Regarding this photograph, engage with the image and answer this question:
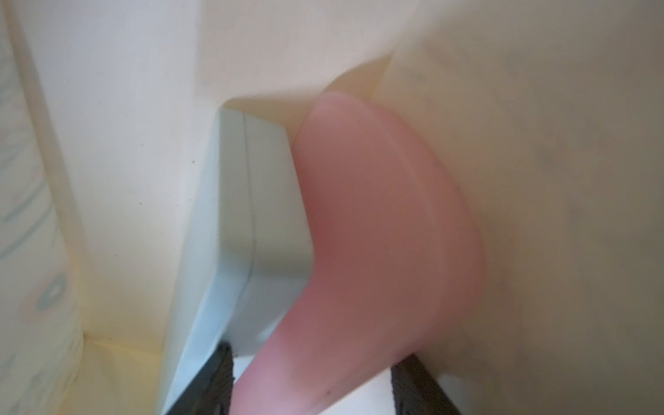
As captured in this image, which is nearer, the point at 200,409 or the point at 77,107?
the point at 200,409

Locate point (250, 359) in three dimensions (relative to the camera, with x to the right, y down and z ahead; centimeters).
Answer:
(-2.9, 4.9, 10.4)

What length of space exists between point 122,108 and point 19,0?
32 mm

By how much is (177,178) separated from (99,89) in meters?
0.037

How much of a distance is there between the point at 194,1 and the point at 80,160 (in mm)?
77

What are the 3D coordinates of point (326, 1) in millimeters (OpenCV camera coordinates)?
(-2, -51, 75)

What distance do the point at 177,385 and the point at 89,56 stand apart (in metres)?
0.112

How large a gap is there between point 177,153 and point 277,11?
0.198 feet

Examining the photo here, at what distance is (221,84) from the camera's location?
0.090 metres

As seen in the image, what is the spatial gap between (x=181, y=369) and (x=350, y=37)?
117mm

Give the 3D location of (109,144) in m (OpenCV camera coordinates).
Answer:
(-0.082, -0.022, 0.101)

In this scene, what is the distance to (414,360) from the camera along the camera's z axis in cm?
8.8

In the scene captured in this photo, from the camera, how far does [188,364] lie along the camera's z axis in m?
0.100

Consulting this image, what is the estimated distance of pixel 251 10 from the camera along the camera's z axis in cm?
7.5

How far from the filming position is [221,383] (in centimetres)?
8.5

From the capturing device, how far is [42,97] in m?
0.088

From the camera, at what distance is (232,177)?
0.080 meters

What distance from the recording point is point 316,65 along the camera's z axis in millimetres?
88

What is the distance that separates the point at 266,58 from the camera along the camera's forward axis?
8.5 centimetres
